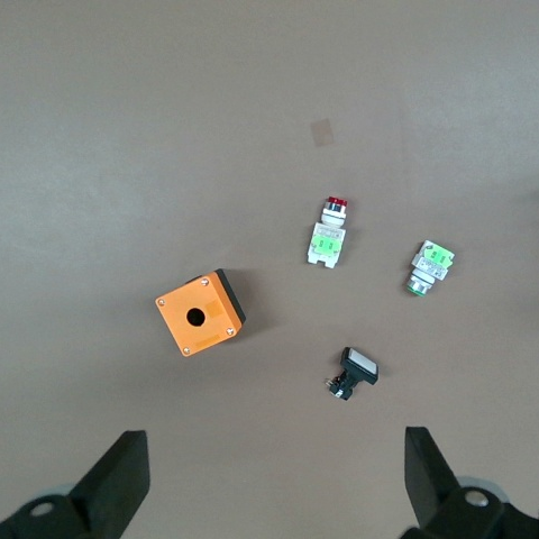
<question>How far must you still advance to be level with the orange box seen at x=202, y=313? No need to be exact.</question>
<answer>approximately 355 mm</answer>
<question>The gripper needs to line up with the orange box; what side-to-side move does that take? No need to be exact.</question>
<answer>left 114 mm</answer>
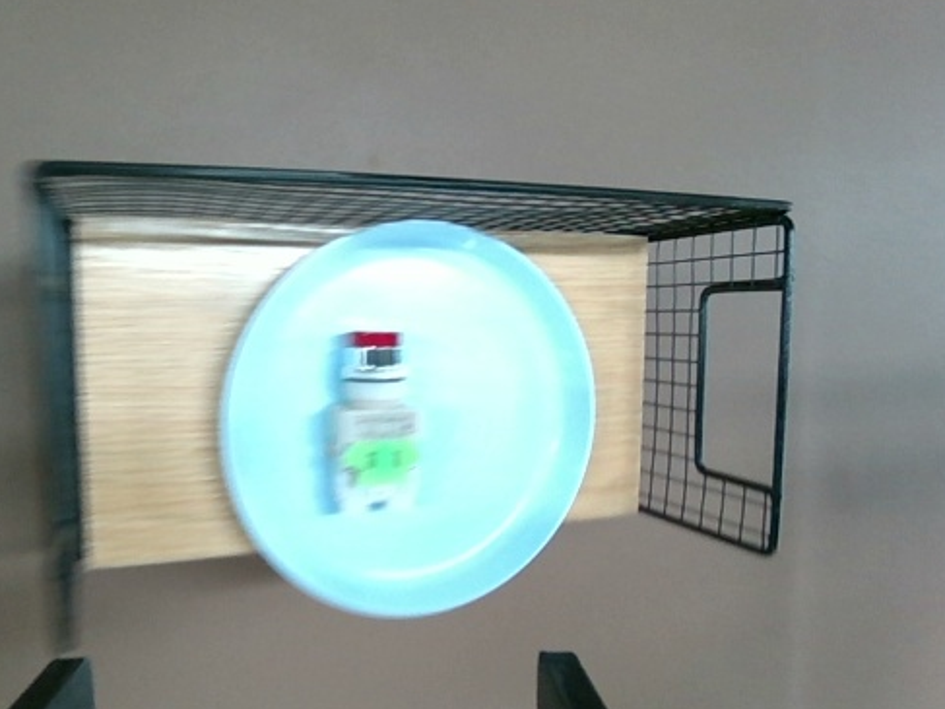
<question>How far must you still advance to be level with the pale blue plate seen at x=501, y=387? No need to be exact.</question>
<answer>approximately 224 mm</answer>
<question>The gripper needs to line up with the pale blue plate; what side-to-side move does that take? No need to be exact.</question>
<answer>right 78 mm</answer>
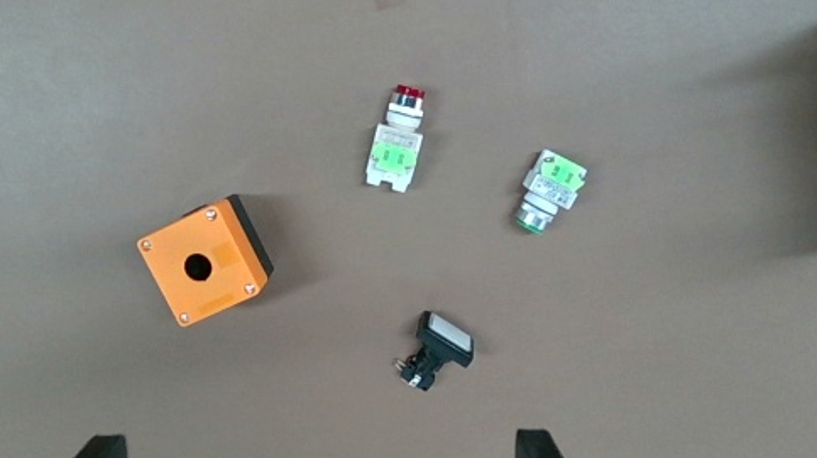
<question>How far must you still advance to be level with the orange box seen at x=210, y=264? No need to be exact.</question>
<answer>approximately 357 mm</answer>
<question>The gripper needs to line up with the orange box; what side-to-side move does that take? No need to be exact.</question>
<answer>left 115 mm</answer>
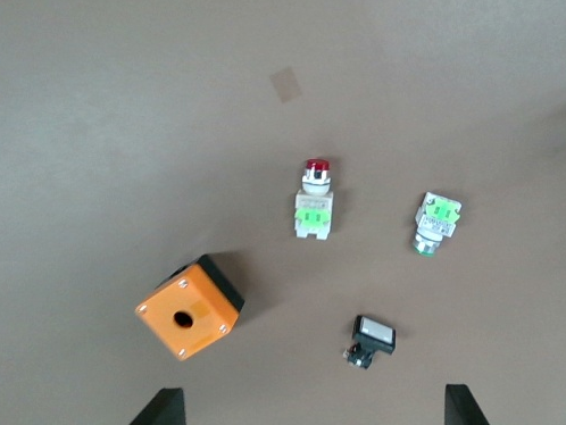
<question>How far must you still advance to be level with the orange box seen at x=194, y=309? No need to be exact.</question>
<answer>approximately 290 mm</answer>
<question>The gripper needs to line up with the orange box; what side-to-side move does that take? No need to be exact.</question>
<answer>left 147 mm</answer>
